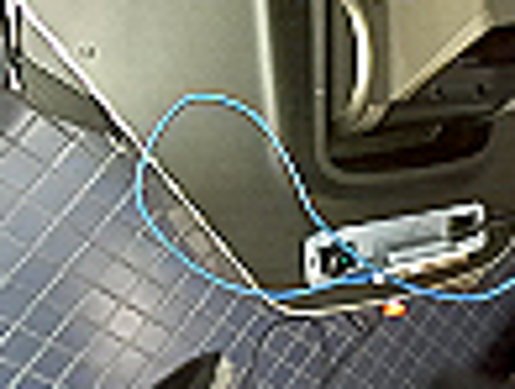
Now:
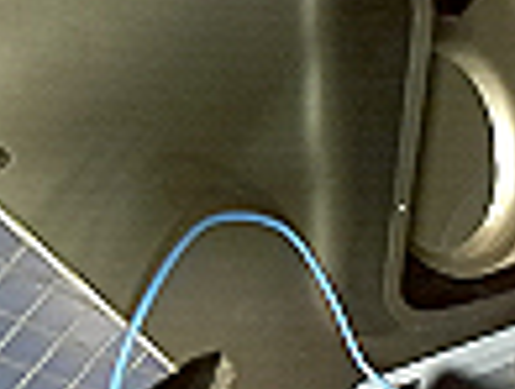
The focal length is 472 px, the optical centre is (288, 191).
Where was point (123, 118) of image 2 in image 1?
[156, 36]
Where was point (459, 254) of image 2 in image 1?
[351, 110]
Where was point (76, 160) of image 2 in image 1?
[130, 57]
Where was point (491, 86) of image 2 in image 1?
[353, 6]
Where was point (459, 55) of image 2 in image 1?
out of view
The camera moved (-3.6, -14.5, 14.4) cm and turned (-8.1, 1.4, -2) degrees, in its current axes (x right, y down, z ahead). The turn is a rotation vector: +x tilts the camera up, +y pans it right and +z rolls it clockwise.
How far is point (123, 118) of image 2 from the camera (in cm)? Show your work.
In image 1: (156, 36)
Lens distortion: small
With the camera's turn undone = (156, 36) rotated by (8.1, -1.4, 2) degrees = (142, -49)
Shift in y = -49 - 118 = -167 px
Pixels from centre = -49 - 191 = -240 px
Depth = (focal length × move down - pixels from centre × move ahead) / shift = (472 × (-14.5) - (-240) × 14.4) / (-167) = (-6844 - (-3456)) / (-167) = -3388 / (-167) = 20.3 cm
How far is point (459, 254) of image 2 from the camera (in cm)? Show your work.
In image 1: (351, 110)
Lens distortion: small
With the camera's turn undone = (351, 110) rotated by (8.1, -1.4, 2) degrees = (345, 42)
Shift in y = 42 - 254 = -212 px
Pixels from centre = 42 - 191 = -149 px
Depth = (focal length × move down - pixels from centre × move ahead) / shift = (472 × (-14.5) - (-149) × 14.4) / (-212) = (-6844 - (-2145.6)) / (-212) = -4698.4 / (-212) = 22.2 cm
